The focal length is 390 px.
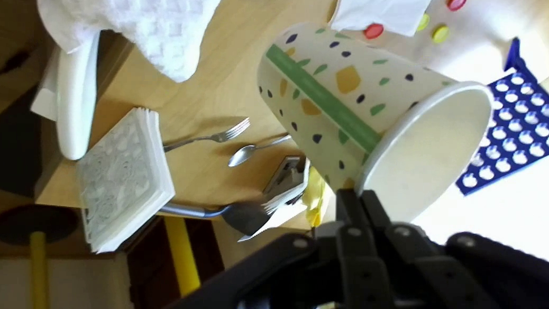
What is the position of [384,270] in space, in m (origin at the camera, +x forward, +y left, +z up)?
(0.097, -0.028, -0.029)

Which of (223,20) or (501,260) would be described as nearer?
(501,260)

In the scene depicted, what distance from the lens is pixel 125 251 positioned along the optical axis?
2.42 m

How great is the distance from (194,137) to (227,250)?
1.06m

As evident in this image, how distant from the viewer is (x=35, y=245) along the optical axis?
1902mm

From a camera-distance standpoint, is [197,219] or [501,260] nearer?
[501,260]

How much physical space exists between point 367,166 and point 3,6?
133.3 cm

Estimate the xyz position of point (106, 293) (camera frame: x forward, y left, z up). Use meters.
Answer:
(2.338, 0.998, -0.832)

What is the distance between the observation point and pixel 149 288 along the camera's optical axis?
7.323 feet

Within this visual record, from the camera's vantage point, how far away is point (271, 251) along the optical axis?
11.4cm

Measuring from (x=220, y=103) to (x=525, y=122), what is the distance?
59.3cm

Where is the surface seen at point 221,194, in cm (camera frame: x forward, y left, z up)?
(91.7, 12.4, -9.6)

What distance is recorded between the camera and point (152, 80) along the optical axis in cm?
58.9

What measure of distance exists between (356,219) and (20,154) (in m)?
1.76

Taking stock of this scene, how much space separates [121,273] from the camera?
2465mm

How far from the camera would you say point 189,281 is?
120.1 cm

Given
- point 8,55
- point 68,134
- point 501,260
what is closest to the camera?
point 501,260

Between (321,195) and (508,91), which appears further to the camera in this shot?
(321,195)

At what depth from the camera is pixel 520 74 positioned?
2.628 feet

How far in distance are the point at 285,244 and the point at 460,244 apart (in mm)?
53

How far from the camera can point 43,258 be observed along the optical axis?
6.140 ft

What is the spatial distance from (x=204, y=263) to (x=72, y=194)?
47.65 inches

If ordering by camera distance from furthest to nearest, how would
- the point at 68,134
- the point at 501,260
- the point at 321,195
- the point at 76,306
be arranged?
the point at 76,306
the point at 321,195
the point at 68,134
the point at 501,260
